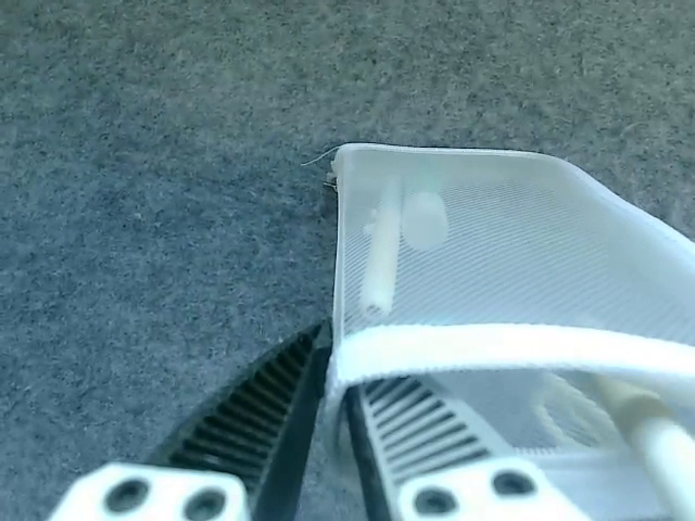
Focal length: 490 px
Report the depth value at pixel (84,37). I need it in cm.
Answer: 32.5
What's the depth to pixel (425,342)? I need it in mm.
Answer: 108
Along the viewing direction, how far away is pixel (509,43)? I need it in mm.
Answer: 320
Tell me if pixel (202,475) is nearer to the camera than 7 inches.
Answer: Yes.
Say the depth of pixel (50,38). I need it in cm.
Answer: 32.5
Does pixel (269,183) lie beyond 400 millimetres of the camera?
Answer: No.
